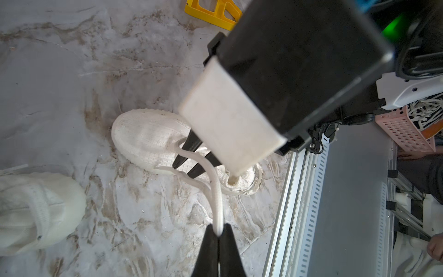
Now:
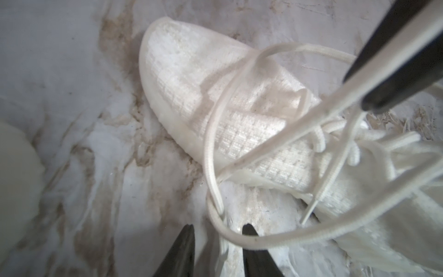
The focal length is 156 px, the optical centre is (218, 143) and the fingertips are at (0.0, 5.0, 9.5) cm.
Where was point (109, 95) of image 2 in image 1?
[98, 150]
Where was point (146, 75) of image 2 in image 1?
[116, 144]
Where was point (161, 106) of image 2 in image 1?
[125, 154]
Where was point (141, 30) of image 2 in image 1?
[105, 112]
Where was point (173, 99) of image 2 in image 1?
[130, 152]
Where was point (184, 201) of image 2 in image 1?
[145, 187]
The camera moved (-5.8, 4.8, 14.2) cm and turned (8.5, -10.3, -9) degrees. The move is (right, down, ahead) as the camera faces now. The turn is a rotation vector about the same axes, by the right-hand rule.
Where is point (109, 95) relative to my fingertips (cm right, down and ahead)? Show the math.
Match in image 1: (98, 150)
Lens distortion: small
Corrected for the turn = (98, 150) rotated by (-8.5, 10.3, 9) degrees = (135, 156)
Shift in y = 156 − 95 = 61 px
Pixels from centre = 156 − 143 = 13 px
Depth = (focal length × move down − pixels from centre × move ahead) / shift = (156 × 4.8 − 13 × 14.2) / 61 = (748.8 − 184.6) / 61 = 564.2 / 61 = 9.2 cm
Right of the camera = (x − centre x) × depth / focal length = (109 − 218) × 9.2 / 156 = -6.4 cm
Down from the camera = (y − centre y) × depth / focal length = (95 − 143) × 9.2 / 156 = -2.8 cm
From the fingertips = (right, down, depth) − fingertips = (-6.4, -2.8, 9.2) − (0.0, 5.0, 9.5) = (-6.4, -7.8, -0.3) cm
If I closed now, would that point be between the fingertips? no
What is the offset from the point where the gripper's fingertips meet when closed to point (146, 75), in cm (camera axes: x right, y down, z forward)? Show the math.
Match in image 1: (116, 144)
Lens distortion: small
Corrected for the turn = (116, 144) rotated by (-8.5, 10.3, 9) degrees = (151, 154)
Shift in y = 154 − 75 = 79 px
Pixels from centre = 154 − 143 = 11 px
Depth = (focal length × move down − pixels from centre × move ahead) / shift = (156 × 4.8 − 11 × 14.2) / 79 = (748.8 − 156.2) / 79 = 592.6 / 79 = 7.5 cm
Right of the camera ≈ -3.5 cm
Down from the camera ≈ -3.1 cm
From the fingertips = (right, down, depth) − fingertips = (-3.5, -3.1, 7.5) − (0.0, 5.0, 9.5) = (-3.5, -8.1, -2.0) cm
If I closed now, would that point be between the fingertips? no
